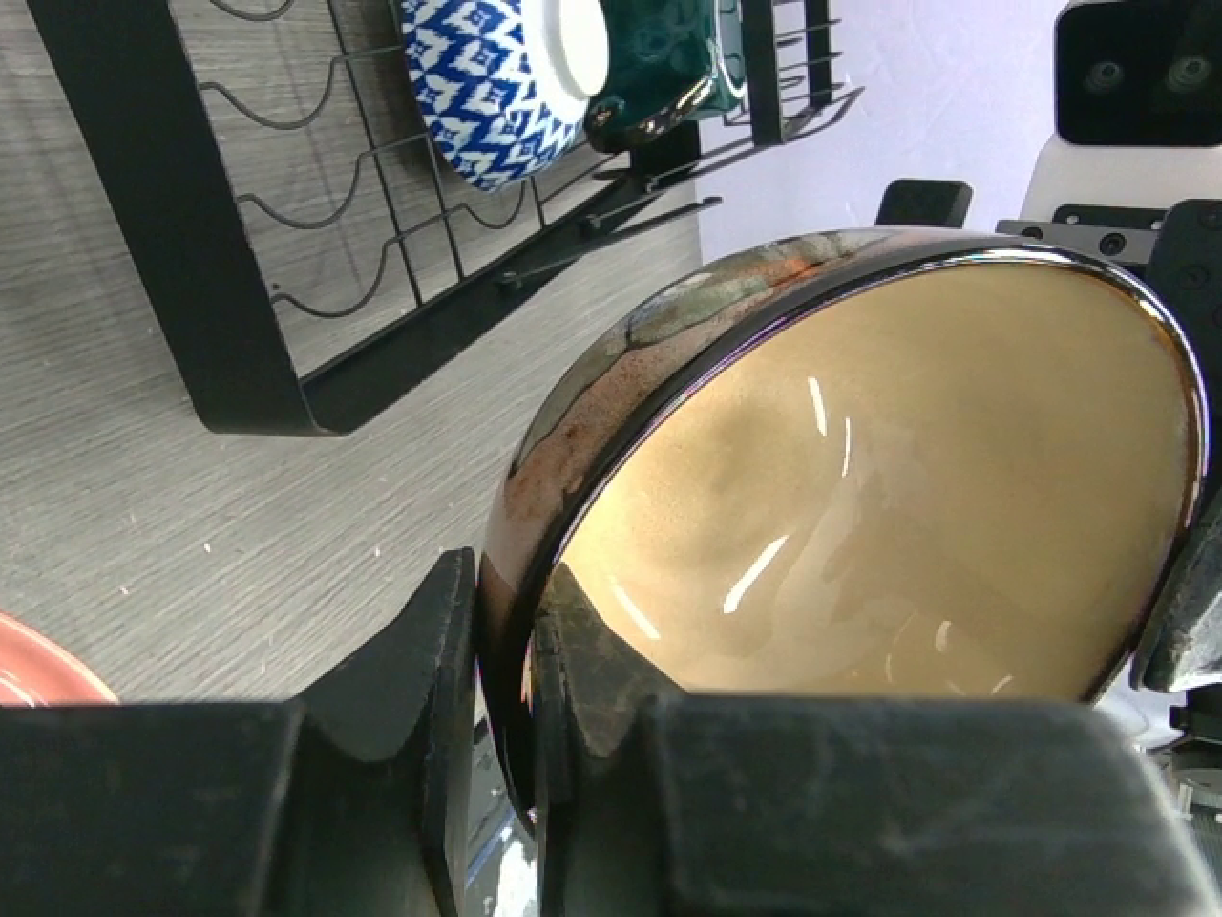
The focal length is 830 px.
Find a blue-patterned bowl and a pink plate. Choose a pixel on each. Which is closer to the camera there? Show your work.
Blue-patterned bowl: pixel (505, 56), depth ≈ 33.8 cm
Pink plate: pixel (33, 677), depth ≈ 18.7 cm
Compare the depths: 18.7 < 33.8
Closer: pink plate
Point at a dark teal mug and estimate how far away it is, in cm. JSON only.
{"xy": [673, 81], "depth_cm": 44.4}
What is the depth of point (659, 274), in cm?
67.7
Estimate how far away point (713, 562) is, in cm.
18.8
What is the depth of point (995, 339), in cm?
14.0
